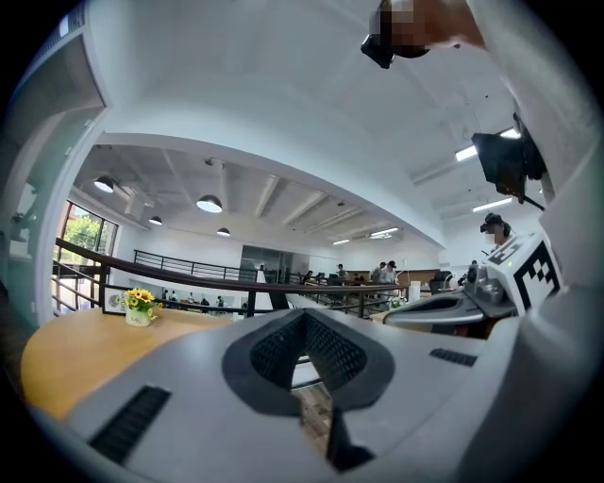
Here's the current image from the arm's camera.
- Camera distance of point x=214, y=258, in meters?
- 4.98 m
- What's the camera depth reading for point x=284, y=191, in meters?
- 4.20 m
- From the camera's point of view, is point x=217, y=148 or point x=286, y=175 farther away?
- Point x=286, y=175
